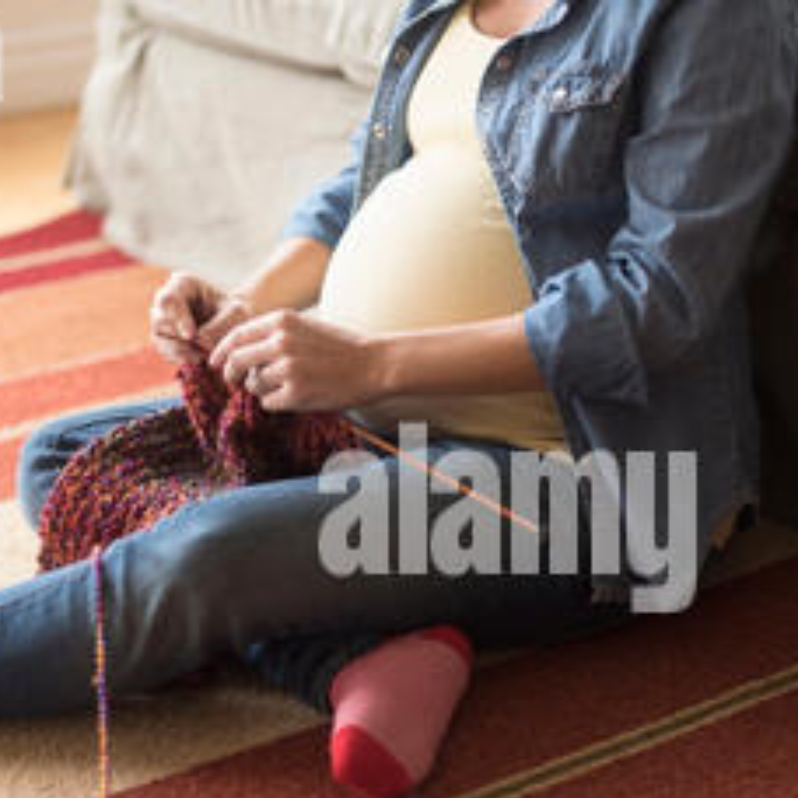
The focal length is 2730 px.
- nearest to cam (the shirt sleeve at (x=330, y=201)|the pink sock at (x=397, y=708)): The pink sock
- lens-to-knitting needle at (x=404, y=456) distance: 2.21 m
- the knitted fabric piece depth value: 2.34 m
- camera-to-point at (x=460, y=320) distance: 2.23 m
